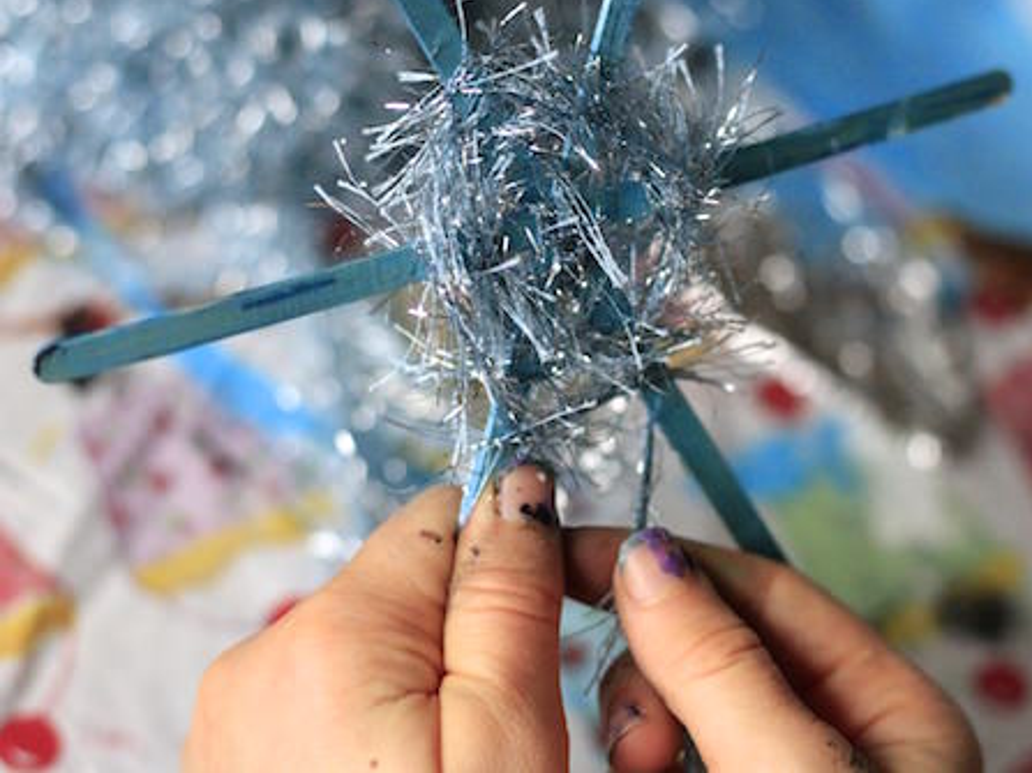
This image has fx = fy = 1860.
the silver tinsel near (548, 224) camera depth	0.25 m.
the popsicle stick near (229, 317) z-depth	0.24 m.
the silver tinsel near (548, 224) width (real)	0.05 m.
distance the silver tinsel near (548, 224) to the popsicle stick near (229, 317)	0.04 m.
